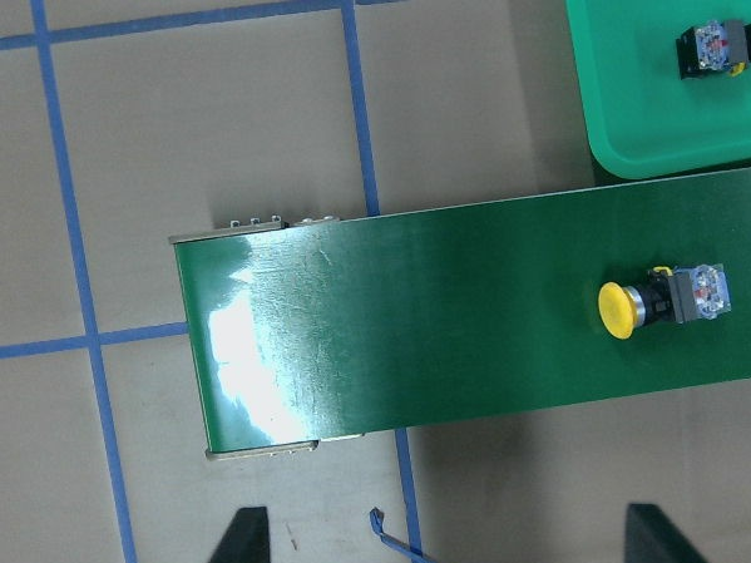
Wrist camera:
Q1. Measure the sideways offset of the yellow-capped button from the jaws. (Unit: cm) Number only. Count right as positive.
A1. 12.9

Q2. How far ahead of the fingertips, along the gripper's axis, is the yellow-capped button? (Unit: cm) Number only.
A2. 22.9

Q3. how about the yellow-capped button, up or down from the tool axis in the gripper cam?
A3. up

